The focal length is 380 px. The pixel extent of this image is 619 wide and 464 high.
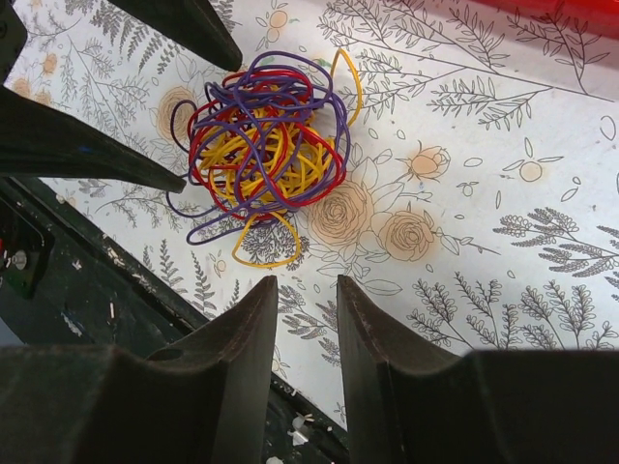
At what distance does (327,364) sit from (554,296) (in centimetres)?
12.2

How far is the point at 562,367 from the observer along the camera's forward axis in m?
0.03

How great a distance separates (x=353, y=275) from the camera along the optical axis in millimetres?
214

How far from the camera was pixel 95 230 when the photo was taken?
0.32m

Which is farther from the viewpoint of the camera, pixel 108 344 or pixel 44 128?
pixel 108 344

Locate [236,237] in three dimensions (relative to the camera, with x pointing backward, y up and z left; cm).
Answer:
(-25.0, -0.1, 4.8)

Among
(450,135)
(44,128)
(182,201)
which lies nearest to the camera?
(44,128)

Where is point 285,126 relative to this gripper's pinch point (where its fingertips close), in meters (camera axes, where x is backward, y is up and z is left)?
(-0.034, 0.072, 0.010)

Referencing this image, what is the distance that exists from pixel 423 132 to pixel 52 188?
0.33 metres

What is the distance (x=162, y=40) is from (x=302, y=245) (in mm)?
192

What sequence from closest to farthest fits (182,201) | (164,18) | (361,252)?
(164,18)
(361,252)
(182,201)

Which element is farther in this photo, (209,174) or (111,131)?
(111,131)

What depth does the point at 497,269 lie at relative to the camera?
181mm

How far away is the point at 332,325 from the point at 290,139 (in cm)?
10.7

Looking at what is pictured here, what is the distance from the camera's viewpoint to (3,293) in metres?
0.38

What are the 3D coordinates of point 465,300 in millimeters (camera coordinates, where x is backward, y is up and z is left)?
(-188, -32, -77)

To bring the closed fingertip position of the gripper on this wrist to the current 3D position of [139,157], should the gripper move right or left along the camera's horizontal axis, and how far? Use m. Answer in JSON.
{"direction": "left", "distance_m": 0.064}

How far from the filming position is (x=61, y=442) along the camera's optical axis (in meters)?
0.03

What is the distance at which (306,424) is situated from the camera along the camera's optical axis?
233 millimetres

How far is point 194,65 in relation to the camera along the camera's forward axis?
0.27 metres

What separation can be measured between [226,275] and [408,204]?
0.418 feet

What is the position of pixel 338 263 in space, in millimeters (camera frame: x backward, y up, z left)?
(-218, -15, -17)

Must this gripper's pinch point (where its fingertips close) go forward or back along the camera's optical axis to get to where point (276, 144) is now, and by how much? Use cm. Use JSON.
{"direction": "forward", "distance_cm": 3.8}

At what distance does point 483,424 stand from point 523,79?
191mm

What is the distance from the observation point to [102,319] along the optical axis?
0.32m

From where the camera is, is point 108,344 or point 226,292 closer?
point 226,292

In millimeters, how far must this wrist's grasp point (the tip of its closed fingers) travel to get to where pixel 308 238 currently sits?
79
